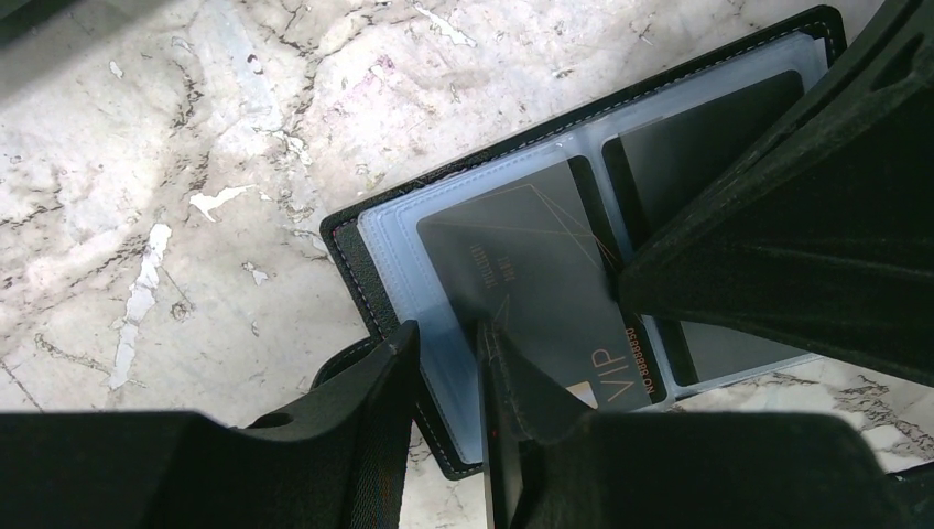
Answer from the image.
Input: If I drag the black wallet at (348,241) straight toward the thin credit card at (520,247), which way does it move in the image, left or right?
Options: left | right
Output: right
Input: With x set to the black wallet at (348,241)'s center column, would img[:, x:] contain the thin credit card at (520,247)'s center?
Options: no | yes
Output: yes
